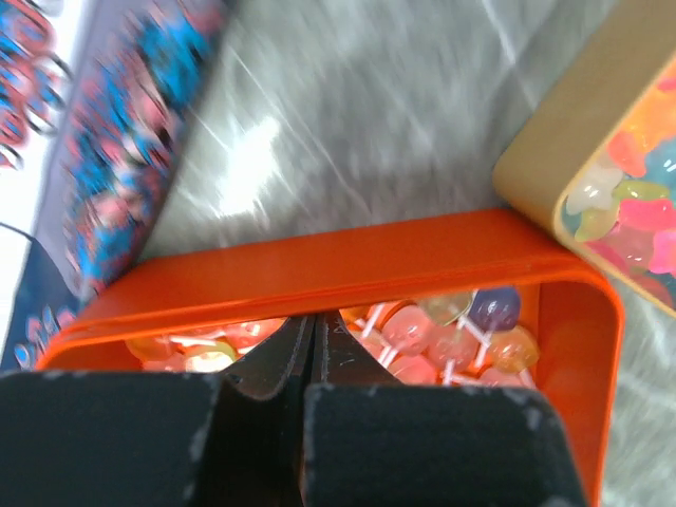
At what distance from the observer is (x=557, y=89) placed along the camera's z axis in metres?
0.148

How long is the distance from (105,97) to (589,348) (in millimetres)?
193

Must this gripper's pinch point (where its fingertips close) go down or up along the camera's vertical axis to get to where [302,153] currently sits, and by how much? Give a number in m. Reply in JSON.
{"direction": "up", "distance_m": 0.057}

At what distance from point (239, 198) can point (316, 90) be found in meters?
0.051

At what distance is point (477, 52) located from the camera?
0.477 feet

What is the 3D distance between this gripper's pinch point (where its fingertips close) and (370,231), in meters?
0.036

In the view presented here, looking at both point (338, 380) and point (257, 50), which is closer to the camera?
point (338, 380)

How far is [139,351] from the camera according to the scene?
0.181m

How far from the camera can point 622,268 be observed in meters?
0.156

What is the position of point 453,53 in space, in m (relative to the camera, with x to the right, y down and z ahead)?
(0.042, -0.072, 0.146)

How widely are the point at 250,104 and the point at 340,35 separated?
0.040 metres

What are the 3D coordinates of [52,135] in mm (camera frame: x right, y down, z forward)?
(-107, -45, 154)

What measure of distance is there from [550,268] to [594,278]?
13 mm

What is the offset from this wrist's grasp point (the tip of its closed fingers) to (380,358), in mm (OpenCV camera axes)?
(26, 29, 40)

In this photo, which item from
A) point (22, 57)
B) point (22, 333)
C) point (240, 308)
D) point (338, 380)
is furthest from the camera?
point (22, 333)

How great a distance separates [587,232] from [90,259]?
0.189m

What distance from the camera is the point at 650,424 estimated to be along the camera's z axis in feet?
0.693

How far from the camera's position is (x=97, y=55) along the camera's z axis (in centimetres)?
14.2

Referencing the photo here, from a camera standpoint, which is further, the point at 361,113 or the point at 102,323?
the point at 361,113

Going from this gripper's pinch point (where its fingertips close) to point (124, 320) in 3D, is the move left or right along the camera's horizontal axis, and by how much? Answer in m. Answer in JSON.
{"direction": "left", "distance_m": 0.059}

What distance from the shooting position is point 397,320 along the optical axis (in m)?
0.182

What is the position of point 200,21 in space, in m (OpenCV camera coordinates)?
(-0.042, -0.073, 0.127)

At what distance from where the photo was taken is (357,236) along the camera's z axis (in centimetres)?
16.1

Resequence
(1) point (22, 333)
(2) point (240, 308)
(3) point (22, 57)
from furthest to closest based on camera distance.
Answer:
(1) point (22, 333) > (3) point (22, 57) > (2) point (240, 308)

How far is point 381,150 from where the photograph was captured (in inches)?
6.23

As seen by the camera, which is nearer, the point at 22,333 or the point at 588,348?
the point at 588,348

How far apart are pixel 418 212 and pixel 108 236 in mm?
120
